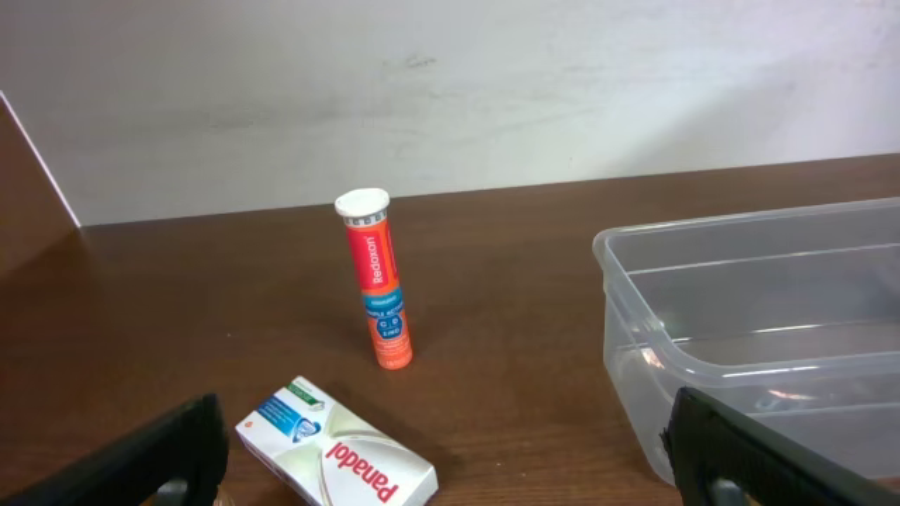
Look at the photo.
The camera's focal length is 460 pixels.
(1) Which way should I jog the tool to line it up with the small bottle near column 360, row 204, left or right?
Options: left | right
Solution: left
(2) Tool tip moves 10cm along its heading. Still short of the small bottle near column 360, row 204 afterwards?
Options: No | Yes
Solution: Yes
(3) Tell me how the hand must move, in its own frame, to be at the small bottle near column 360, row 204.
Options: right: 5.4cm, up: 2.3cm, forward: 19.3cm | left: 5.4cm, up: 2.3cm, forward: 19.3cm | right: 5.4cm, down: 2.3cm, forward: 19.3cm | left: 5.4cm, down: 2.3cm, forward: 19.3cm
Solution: left: 5.4cm, down: 2.3cm, forward: 19.3cm
